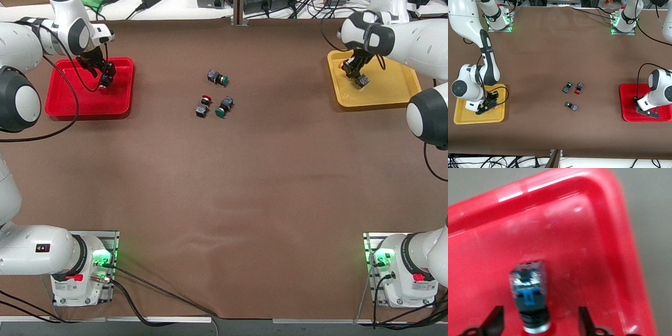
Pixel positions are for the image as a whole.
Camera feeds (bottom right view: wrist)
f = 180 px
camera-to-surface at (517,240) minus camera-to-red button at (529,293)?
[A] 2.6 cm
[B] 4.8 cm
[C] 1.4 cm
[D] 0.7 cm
[A] 2.6 cm
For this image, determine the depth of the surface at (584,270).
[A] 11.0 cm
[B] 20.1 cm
[B] 20.1 cm
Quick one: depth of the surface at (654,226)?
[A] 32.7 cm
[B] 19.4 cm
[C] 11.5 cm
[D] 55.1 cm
[B] 19.4 cm
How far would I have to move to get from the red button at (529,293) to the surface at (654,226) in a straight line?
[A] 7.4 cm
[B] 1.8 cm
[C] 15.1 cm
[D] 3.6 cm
[C] 15.1 cm
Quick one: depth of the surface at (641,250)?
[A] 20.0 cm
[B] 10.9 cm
[A] 20.0 cm
